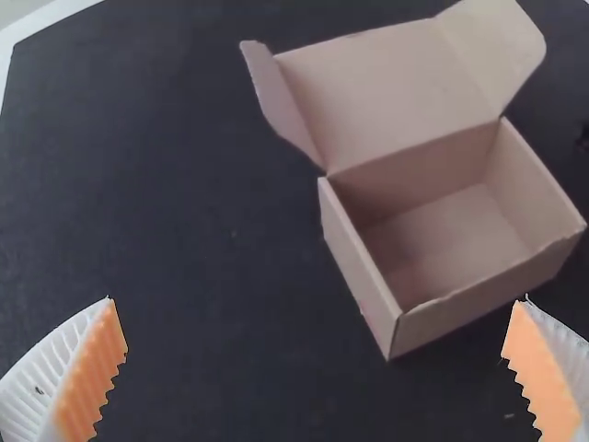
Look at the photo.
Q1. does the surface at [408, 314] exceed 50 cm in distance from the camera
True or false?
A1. false

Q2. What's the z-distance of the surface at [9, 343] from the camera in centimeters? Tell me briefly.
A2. Maybe 40.2 cm.

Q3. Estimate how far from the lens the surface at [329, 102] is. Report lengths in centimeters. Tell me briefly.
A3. Roughly 39.7 cm from the viewpoint.

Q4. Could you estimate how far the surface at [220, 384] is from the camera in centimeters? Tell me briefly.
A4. Its depth is about 38.1 cm.

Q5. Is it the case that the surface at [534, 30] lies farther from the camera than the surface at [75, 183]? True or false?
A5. false

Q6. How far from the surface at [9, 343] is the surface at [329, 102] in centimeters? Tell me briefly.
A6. Looks like 38.2 cm.

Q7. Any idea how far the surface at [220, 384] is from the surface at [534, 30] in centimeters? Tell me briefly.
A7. The distance is about 38.3 cm.

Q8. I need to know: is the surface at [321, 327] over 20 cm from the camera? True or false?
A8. true

